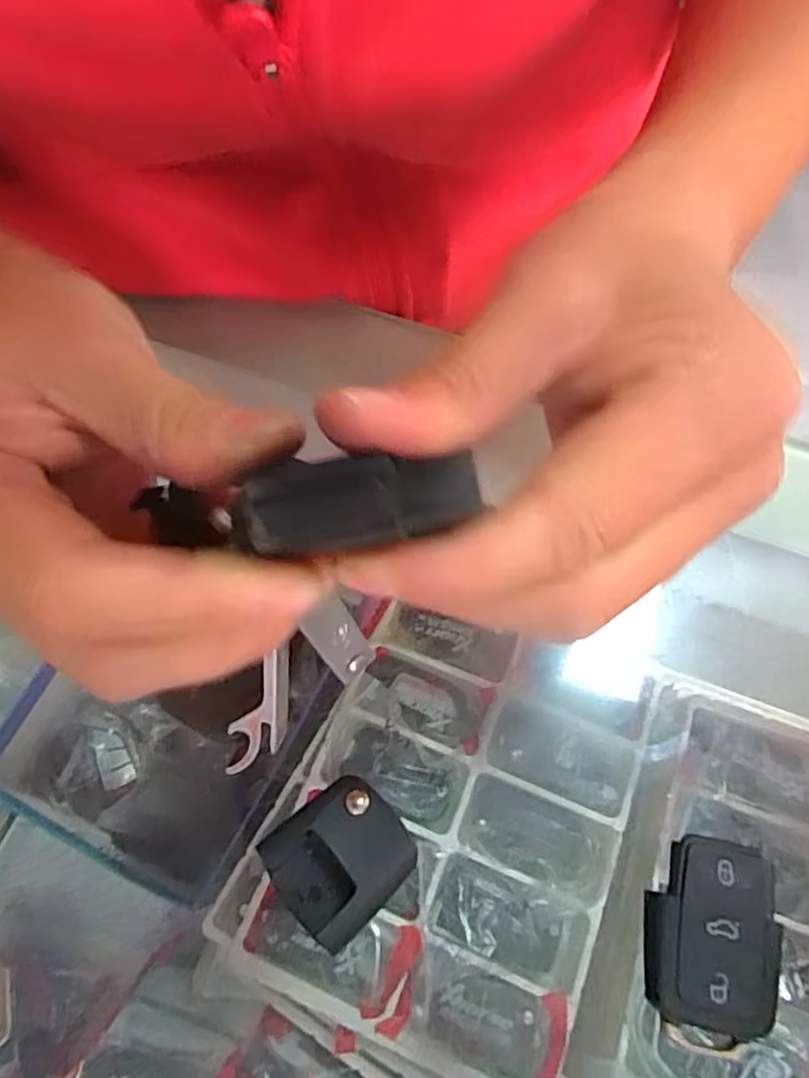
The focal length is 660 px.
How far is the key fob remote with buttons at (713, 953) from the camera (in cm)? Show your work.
Edges: (728, 841), (728, 1048)
Real span ~ 5.4 cm
Span in pixels = 1048 - 841 = 207 px
Depth = focal length * real span / span in pixels = 660 * 5.4 / 207 = 17.2 cm
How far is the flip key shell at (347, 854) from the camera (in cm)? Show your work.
Edges: (284, 906), (394, 811)
Real span ~ 4.0 cm
Span in pixels = sqrt((394 - 284)**2 + (906 - 811)**2) = 145 px
Depth = focal length * real span / span in pixels = 660 * 4.0 / 145 = 18.2 cm
